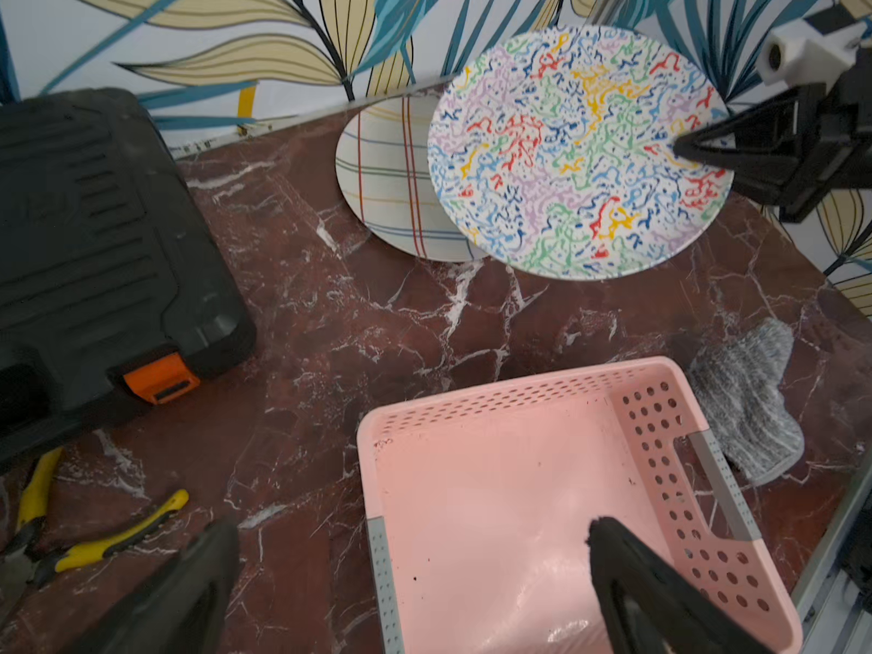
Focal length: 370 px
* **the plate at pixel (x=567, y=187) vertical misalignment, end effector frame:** 4.5 cm up
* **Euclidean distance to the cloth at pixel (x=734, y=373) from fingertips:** 44.1 cm
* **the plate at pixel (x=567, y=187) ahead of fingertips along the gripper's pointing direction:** 27.4 cm
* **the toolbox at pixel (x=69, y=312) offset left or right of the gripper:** 23.9 cm to the left
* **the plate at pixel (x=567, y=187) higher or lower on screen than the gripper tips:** higher
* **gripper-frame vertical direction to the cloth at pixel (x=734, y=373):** down
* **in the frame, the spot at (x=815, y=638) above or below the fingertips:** below
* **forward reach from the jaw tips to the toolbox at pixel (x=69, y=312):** 17.0 cm
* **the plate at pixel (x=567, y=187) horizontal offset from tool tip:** 13.6 cm to the right
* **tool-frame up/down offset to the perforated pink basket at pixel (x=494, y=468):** 18.2 cm down
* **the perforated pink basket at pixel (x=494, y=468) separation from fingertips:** 27.5 cm
